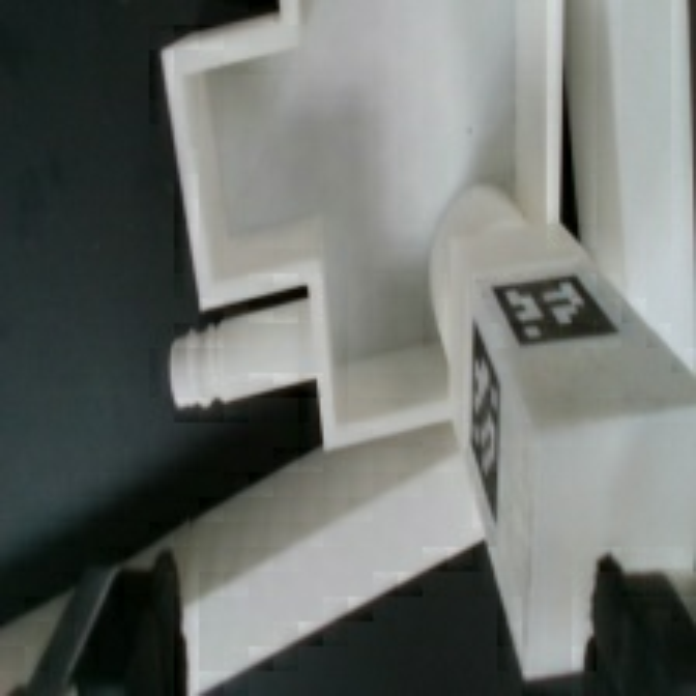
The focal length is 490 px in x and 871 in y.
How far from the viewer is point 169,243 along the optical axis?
0.165m

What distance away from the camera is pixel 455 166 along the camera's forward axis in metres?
0.160

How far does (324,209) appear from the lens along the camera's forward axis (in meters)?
0.161

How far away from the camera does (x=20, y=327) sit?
0.169m

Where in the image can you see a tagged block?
[545,343]

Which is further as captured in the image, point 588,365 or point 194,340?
point 194,340

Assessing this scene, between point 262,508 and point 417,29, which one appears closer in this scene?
point 417,29

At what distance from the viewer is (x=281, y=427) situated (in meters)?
0.182

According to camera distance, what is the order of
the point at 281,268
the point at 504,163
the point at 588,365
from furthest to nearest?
the point at 504,163 > the point at 281,268 > the point at 588,365

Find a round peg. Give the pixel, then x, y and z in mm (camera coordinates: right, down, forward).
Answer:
[203,368], at (-47, 5, 153)

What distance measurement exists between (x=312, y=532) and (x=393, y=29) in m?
0.093

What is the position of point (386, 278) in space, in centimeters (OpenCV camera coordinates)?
(1.2, -1.2, 16.7)

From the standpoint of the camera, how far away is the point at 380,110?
0.155 meters

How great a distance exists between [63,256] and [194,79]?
63 millimetres

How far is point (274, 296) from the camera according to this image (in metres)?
0.169

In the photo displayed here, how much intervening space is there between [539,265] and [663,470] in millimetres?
45

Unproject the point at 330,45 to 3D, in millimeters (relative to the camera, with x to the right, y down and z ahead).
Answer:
(-7, -51, 151)

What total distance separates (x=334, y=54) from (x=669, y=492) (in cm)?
11.0

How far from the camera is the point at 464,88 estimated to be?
0.155m
